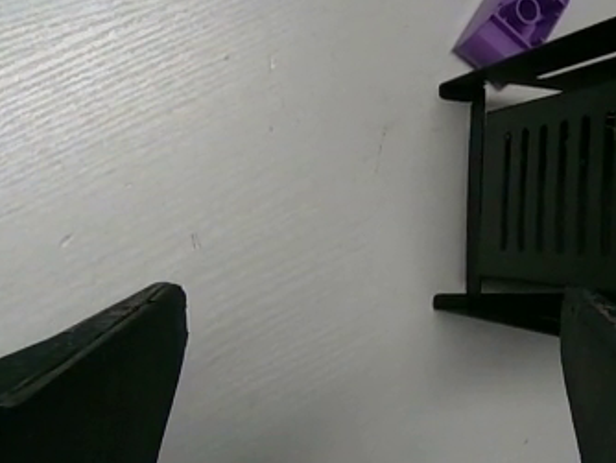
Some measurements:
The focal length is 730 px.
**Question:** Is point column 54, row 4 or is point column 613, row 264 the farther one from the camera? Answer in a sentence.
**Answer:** That would be point column 54, row 4.

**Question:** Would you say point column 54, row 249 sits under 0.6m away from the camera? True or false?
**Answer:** true

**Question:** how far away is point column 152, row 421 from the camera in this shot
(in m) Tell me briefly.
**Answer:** 0.135m or so.

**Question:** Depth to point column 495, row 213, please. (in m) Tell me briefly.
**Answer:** Estimated at 0.310m.

